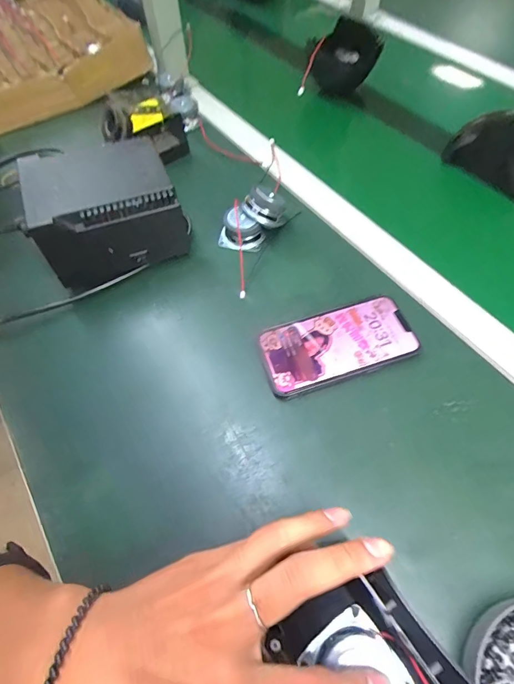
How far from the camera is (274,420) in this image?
0.329m

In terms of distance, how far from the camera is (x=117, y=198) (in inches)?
13.76

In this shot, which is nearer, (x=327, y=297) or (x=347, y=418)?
(x=347, y=418)

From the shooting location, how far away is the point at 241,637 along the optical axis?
0.588ft

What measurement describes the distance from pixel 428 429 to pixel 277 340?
0.505 ft

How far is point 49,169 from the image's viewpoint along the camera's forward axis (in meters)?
0.370

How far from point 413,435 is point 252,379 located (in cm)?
14.8

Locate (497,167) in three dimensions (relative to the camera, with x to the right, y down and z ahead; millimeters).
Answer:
(311, -226, 486)

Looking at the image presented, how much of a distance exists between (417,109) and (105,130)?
0.547 m

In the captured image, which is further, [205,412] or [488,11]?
[488,11]

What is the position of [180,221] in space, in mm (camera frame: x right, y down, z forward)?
(-80, -125, 388)

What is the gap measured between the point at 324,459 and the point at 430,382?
0.394ft

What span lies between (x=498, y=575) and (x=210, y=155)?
21.72 inches

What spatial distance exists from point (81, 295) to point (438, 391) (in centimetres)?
36.7

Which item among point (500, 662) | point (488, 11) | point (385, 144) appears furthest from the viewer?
point (488, 11)

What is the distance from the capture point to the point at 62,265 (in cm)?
37.6

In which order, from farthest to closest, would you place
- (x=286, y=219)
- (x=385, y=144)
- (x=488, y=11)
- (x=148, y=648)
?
1. (x=488, y=11)
2. (x=385, y=144)
3. (x=286, y=219)
4. (x=148, y=648)

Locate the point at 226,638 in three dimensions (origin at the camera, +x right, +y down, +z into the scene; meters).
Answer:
(-0.015, 0.141, 0.178)

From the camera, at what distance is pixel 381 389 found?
338 mm

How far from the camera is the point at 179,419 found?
338 mm

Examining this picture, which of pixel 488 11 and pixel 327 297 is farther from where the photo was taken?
pixel 488 11

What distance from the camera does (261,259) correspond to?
428 millimetres

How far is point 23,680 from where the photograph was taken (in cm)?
19.1
